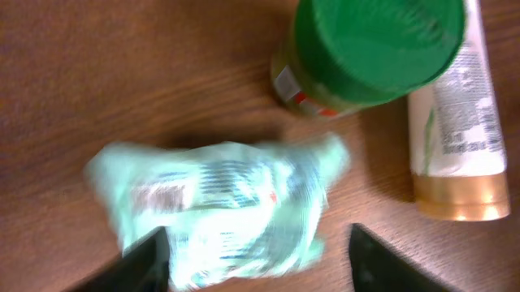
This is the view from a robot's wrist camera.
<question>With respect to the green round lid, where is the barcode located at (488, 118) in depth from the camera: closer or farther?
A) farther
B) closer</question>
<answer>A</answer>
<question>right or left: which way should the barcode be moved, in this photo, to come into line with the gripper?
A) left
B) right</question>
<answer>A</answer>
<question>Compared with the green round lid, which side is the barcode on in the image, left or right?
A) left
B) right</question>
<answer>B</answer>
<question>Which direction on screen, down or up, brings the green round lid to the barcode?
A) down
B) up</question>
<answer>A</answer>
